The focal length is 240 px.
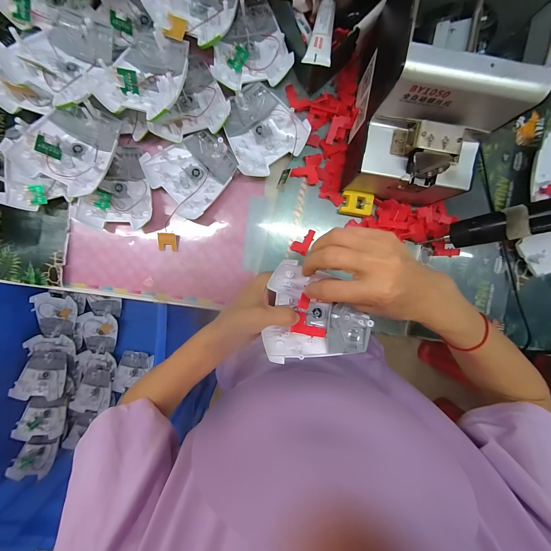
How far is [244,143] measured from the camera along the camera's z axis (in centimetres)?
32.6

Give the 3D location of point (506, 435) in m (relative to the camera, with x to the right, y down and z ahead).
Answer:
(0.225, 0.156, 0.237)

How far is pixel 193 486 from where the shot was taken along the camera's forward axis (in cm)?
20.7

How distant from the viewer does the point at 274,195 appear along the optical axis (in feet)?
1.12

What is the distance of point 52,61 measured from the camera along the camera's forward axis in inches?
10.98

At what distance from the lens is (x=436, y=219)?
1.093 feet

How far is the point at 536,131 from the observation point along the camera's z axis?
13.12 inches

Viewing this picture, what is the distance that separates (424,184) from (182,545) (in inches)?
15.21

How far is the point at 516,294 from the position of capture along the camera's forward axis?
0.35m

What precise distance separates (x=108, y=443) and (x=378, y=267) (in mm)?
312

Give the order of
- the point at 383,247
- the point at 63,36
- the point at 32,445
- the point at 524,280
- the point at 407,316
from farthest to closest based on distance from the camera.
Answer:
the point at 32,445 > the point at 524,280 > the point at 63,36 > the point at 407,316 > the point at 383,247

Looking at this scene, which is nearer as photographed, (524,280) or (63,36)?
(63,36)

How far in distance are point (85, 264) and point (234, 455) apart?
0.31 m

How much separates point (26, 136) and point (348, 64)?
0.39m

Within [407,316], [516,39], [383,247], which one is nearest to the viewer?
[383,247]

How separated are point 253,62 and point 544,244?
455 millimetres

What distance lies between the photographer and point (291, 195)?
1.116ft

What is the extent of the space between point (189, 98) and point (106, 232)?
0.21 m

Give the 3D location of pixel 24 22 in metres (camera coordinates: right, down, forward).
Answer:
(-0.300, -0.302, 0.292)

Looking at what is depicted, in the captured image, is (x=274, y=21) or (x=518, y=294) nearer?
(x=274, y=21)

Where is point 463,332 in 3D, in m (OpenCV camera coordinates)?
(0.178, 0.054, 0.231)

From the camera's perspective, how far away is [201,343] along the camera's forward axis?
27.1 centimetres
